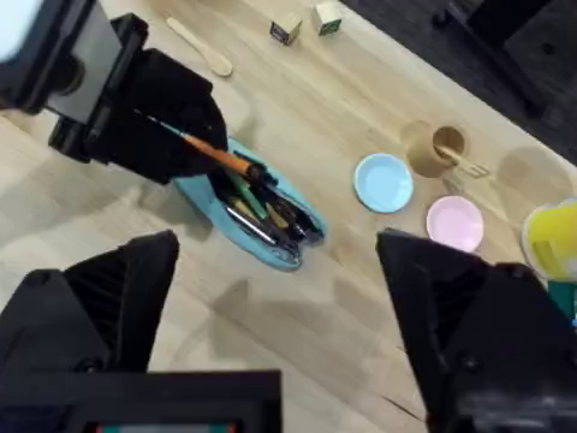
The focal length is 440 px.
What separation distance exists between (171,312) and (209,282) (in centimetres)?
5.7

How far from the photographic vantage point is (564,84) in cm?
169.3

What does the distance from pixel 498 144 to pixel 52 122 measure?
0.597m

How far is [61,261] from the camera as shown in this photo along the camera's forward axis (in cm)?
51.4

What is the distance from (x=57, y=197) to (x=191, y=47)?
10.24 inches

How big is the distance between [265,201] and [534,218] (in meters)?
0.362

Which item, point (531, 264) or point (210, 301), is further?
point (531, 264)

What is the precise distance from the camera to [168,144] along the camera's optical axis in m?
0.321

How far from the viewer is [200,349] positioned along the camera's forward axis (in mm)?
522

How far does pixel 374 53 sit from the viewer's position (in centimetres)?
62.1

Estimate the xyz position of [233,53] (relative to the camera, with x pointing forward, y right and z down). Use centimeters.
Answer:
(58.9, -7.4, -22.0)

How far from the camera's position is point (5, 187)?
517 mm

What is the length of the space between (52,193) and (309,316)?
0.349 m

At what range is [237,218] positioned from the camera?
1.711 feet

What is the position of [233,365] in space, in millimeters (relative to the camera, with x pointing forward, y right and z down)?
(525, -66, 177)

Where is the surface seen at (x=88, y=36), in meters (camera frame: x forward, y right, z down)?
(0.241, -0.112, -0.101)

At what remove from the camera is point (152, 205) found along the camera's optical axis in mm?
541

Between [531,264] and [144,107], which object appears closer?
[144,107]

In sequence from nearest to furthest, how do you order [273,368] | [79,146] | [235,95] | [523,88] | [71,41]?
[71,41] → [79,146] → [273,368] → [235,95] → [523,88]

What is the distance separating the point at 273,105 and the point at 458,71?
1.288 m

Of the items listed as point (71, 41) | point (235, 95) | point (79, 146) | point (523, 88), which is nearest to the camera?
point (71, 41)

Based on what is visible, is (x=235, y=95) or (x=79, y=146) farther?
(x=235, y=95)

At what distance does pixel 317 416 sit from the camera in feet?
1.741
